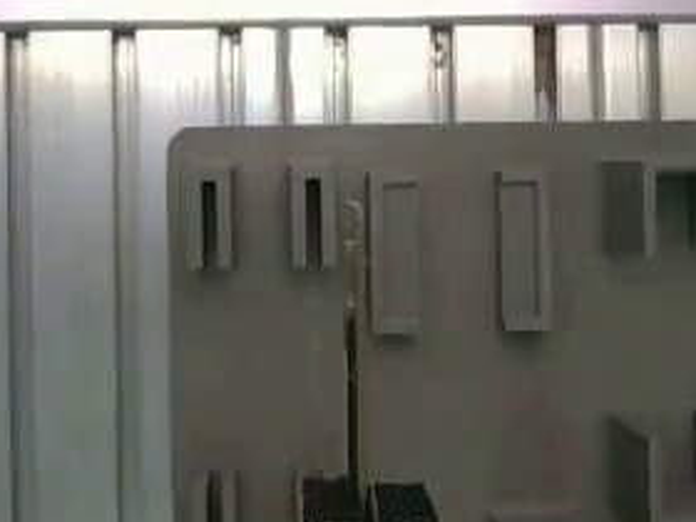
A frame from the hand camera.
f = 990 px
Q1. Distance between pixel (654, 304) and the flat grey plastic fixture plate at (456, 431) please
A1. around 88 millimeters

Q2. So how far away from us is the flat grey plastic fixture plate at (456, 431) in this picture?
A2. around 374 millimeters

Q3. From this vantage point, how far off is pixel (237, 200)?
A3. around 359 millimeters

